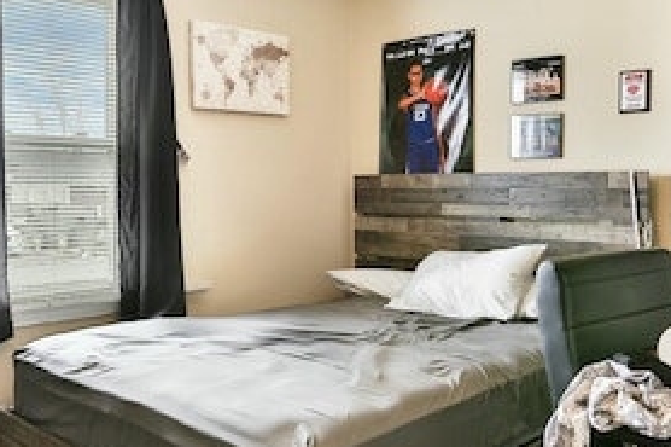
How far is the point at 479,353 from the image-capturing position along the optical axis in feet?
8.23

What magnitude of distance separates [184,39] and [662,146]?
2.35 metres

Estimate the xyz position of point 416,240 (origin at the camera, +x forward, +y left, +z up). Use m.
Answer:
(4.10, -0.47, -0.09)

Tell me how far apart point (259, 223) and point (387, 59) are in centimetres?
129

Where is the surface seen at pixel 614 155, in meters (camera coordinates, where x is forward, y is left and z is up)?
(3.35, -1.33, 0.33)

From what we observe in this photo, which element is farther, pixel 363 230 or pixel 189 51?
pixel 363 230

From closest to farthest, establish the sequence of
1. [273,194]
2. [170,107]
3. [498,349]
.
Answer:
[498,349] → [170,107] → [273,194]

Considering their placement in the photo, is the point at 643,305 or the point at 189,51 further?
the point at 189,51

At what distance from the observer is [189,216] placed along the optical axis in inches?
140

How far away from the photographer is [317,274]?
424cm

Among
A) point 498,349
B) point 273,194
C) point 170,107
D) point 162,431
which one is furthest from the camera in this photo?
point 273,194

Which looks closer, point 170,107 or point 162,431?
point 162,431

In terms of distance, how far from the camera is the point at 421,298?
3404 millimetres

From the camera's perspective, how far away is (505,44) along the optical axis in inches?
146

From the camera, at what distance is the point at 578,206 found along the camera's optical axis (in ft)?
11.2

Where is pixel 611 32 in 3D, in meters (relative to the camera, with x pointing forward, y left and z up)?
(3.33, -1.31, 0.91)

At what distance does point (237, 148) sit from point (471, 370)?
6.47 ft

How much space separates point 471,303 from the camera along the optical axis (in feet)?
10.6

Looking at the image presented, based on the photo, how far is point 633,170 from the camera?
10.8 feet

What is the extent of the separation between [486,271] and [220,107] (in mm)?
1598

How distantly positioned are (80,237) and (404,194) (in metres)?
1.87

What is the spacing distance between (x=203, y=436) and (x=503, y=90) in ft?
8.47

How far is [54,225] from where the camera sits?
10.1 feet
